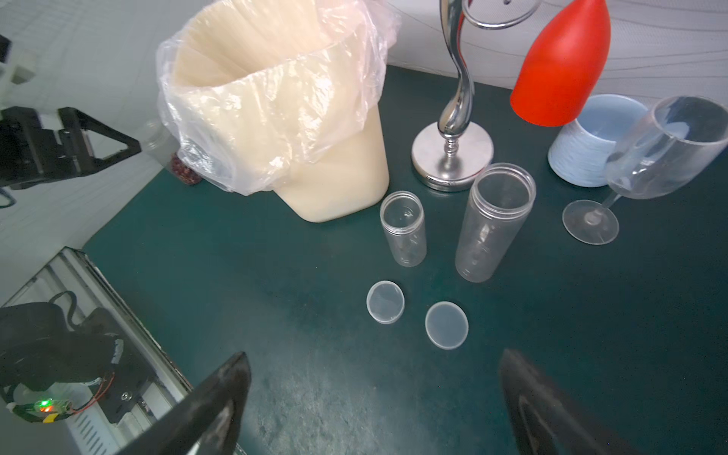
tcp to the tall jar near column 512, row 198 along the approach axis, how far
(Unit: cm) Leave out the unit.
17.5
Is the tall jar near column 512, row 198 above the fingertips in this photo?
yes
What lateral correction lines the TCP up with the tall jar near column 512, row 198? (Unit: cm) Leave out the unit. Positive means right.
13.5
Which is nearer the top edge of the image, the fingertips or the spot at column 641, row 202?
the spot at column 641, row 202
